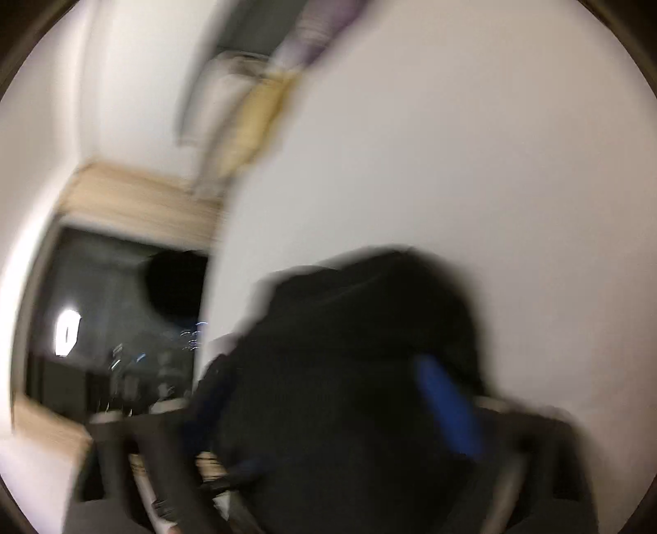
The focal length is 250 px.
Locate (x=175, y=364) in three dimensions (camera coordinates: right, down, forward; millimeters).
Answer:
(-1466, 779, 2048)

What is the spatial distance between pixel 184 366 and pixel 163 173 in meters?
1.973

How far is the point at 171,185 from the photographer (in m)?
2.018

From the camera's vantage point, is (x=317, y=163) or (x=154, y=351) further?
(x=154, y=351)

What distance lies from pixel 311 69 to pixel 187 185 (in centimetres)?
199.4

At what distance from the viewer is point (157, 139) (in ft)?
5.474

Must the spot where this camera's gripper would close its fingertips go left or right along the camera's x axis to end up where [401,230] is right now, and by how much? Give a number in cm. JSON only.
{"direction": "right", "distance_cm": 4.6}

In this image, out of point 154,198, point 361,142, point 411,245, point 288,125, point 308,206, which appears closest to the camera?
point 411,245

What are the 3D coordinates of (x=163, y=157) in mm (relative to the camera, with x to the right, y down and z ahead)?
(-1603, -1235, 1859)

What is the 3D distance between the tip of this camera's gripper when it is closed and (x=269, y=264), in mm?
263

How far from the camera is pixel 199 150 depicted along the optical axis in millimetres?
1244

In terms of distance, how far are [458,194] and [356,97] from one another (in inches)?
9.73

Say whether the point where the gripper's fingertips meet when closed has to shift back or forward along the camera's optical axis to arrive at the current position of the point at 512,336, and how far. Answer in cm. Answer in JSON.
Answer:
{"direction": "back", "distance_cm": 4.8}

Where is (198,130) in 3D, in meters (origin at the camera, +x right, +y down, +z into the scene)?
(-0.757, -0.904, 1.137)

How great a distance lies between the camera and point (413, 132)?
6.27 inches

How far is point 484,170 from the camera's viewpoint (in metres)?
0.105

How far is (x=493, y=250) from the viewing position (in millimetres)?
96

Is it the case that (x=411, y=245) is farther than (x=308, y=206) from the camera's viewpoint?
No

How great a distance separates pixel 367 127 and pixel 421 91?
0.075 m

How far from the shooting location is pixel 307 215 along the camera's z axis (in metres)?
0.291

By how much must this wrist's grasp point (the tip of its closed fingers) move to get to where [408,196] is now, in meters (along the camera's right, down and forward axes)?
(0.052, -0.094, 0.024)

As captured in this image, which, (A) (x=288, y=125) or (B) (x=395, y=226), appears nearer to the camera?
(B) (x=395, y=226)

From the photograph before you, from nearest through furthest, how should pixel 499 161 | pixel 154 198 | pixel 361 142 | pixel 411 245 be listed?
pixel 499 161 < pixel 411 245 < pixel 361 142 < pixel 154 198

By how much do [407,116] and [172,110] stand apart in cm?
229.6

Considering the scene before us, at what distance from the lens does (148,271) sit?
1528 millimetres

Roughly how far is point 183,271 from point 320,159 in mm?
1705

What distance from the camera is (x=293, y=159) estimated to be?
16.72 inches
